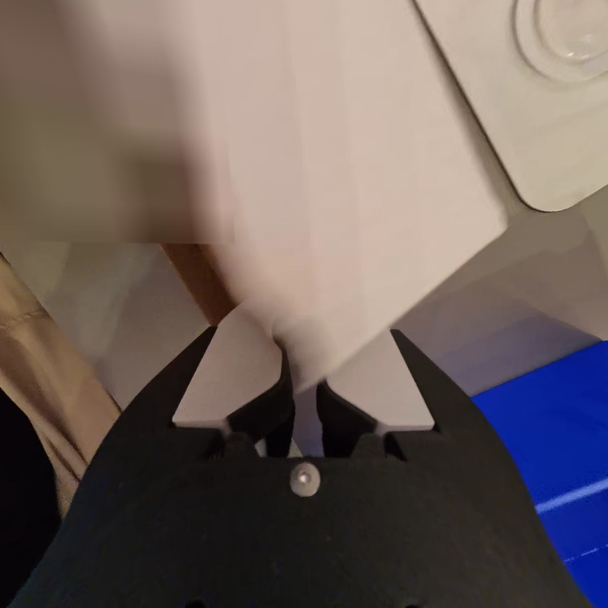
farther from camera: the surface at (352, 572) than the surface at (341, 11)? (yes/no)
no
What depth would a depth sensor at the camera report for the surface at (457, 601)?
roughly 37 millimetres
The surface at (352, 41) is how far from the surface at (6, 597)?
roughly 457 millimetres
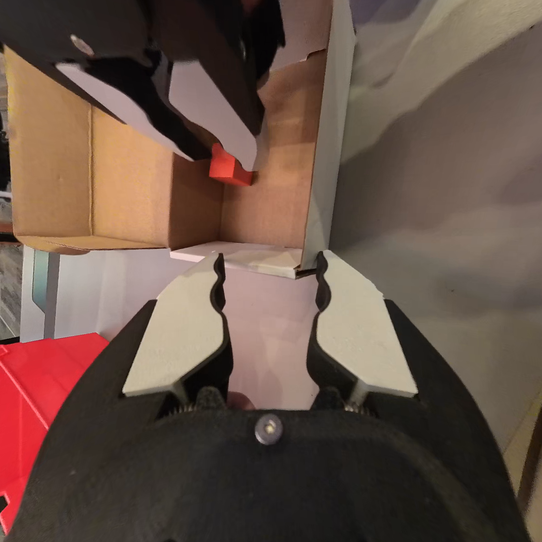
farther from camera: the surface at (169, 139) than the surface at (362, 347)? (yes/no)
yes
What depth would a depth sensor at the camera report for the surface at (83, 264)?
roughly 354 millimetres
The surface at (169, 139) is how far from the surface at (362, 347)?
roughly 150 millimetres
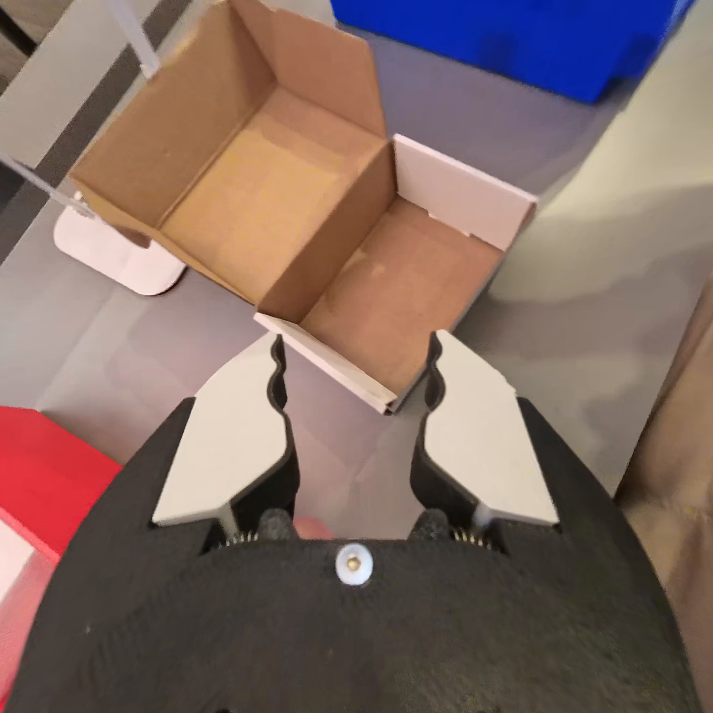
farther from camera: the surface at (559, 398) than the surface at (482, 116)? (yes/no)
no
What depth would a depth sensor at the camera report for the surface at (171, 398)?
roughly 251 millimetres
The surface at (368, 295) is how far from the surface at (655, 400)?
roughly 204 millimetres
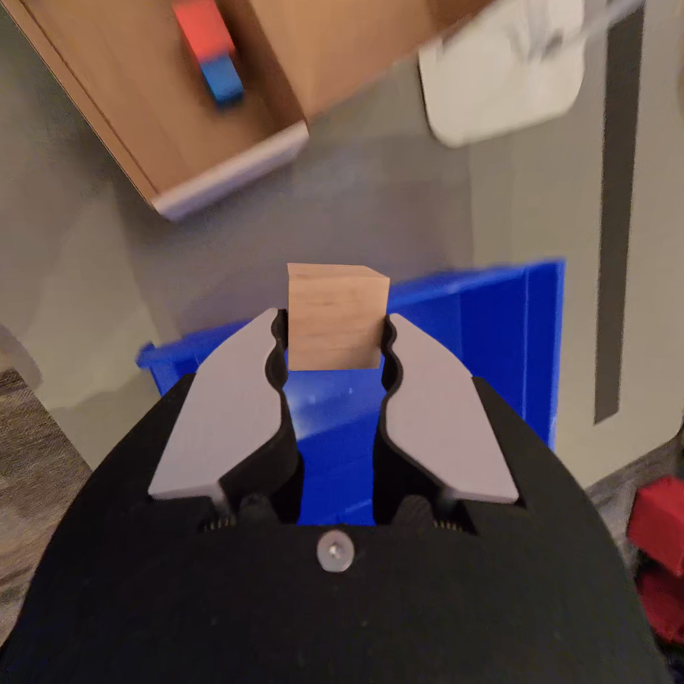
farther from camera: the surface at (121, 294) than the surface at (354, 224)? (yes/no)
no
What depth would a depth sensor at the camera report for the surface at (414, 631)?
roughly 42 millimetres
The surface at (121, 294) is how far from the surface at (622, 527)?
roughly 2894 millimetres
